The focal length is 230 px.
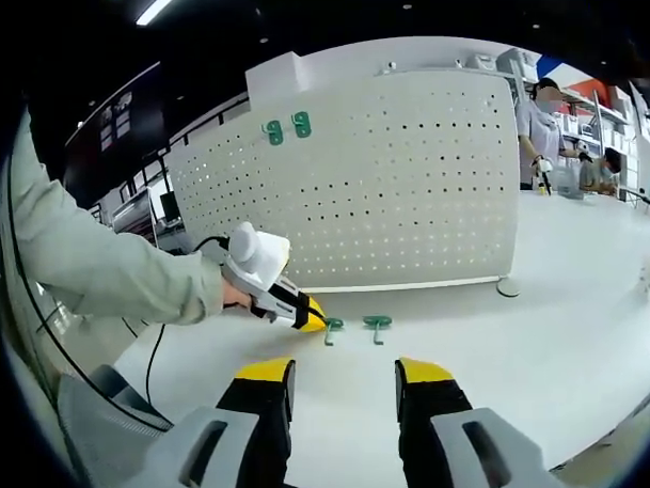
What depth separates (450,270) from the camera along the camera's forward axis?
0.36 m

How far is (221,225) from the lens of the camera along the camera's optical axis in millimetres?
458

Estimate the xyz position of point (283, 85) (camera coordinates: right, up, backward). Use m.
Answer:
(-0.551, 1.974, -2.288)

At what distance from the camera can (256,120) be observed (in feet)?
1.12

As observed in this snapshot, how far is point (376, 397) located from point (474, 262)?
0.28 meters

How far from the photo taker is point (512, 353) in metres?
0.19

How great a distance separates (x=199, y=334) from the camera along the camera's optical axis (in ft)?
1.28

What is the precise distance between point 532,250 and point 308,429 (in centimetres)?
59.7

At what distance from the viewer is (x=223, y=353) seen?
33.0 centimetres

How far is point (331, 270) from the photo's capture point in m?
0.43

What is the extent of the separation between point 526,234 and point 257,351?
728mm

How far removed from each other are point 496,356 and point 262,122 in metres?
0.51

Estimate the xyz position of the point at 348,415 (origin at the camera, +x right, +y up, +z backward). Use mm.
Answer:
(23, -192, -199)

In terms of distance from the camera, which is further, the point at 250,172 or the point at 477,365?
the point at 250,172

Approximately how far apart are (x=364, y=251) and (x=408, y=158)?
17.5 cm

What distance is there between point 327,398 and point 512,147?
0.45m

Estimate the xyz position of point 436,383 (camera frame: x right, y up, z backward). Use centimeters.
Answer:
(4.5, -5.7, -7.1)

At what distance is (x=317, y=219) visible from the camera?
39.0cm

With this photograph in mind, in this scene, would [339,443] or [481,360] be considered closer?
[339,443]

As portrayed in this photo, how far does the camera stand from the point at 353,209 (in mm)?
365

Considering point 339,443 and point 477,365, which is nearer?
point 339,443

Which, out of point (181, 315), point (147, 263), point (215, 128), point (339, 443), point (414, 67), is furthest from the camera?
point (414, 67)

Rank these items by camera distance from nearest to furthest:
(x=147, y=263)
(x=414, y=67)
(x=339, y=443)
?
(x=339, y=443), (x=147, y=263), (x=414, y=67)
